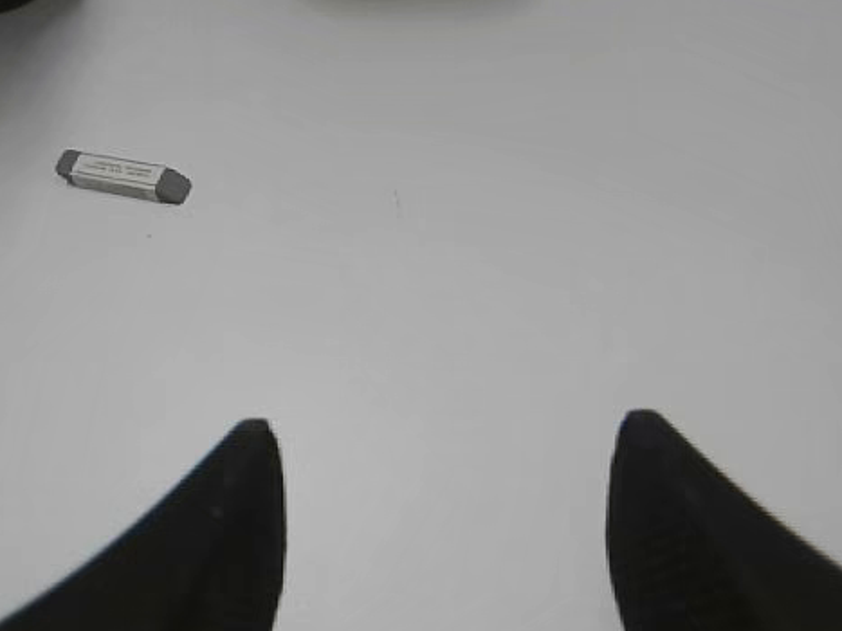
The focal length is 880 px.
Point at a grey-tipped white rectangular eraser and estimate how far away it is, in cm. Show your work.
Position in the image: (148, 181)
Opposite edges: (58, 164), (187, 189)
Size in the image = √((187 − 58)² + (189 − 164)²) = 131 px
Real size ≈ 6.6 cm
Depth = focal length × real size / size in the image = 880 × 6.6 / 131 = 44.3 cm
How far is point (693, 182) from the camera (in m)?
0.437
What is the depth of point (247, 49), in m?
0.497
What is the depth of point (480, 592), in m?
0.340
